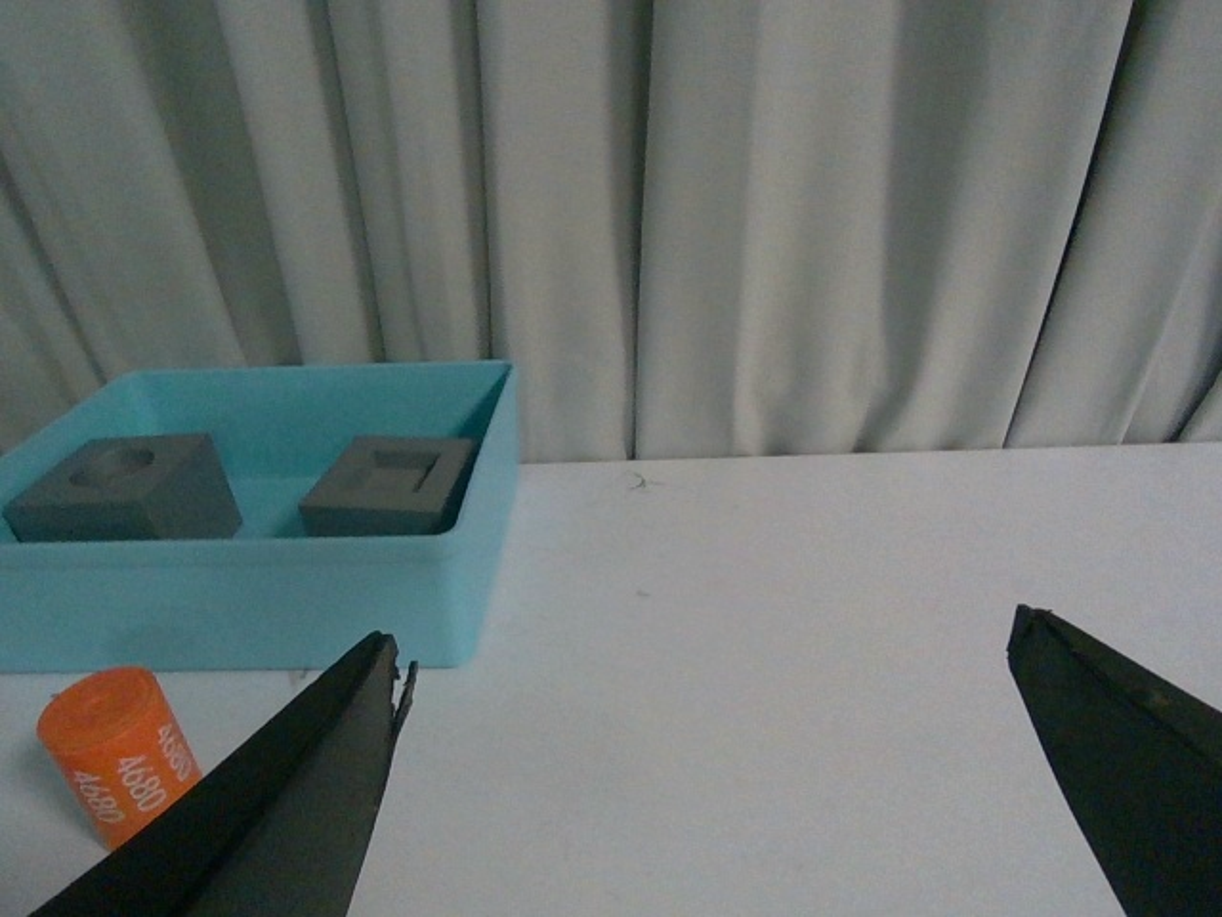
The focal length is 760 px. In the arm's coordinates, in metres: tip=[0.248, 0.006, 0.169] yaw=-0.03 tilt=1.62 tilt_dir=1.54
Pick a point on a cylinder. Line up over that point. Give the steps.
Cylinder: at (121, 755)
Where the gripper would land: below the image
Offset right in the image ~ -0.227 m
Offset up in the image ~ 0.149 m
Image right, in the arm's axes = (cos(yaw), sin(yaw)) = (cos(-0.03), sin(-0.03)) = (1.000, -0.030)
Image up, in the arm's axes = (-sin(yaw), cos(yaw)) = (0.030, 1.000)
Move = offset right * image right + offset up * image up = -0.227 * (1.000, -0.030) + 0.149 * (0.030, 1.000) = (-0.223, 0.156) m
Target = tip + move = (0.248, 0.006) + (-0.223, 0.156) = (0.025, 0.162) m
Length of the move = sqrt((-0.223)**2 + 0.156**2) = 0.272 m
Lined up before moving (within 0.02 m)? 0.272 >= 0.02, so no
